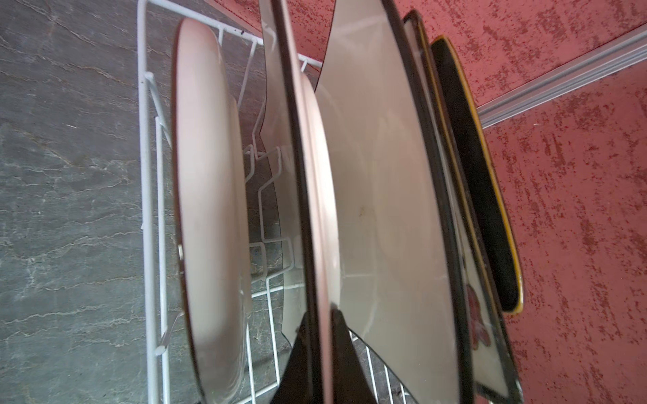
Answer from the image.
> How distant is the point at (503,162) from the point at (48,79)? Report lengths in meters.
Roughly 0.644 m
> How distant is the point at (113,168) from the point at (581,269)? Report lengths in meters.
Roughly 0.596 m
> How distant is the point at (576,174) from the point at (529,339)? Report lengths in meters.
Roughly 0.255 m
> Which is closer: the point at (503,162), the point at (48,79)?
The point at (48,79)
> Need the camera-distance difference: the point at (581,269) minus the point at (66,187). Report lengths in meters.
Roughly 0.159 m
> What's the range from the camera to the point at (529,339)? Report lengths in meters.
Roughly 0.370 m
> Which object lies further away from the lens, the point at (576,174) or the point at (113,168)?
The point at (576,174)
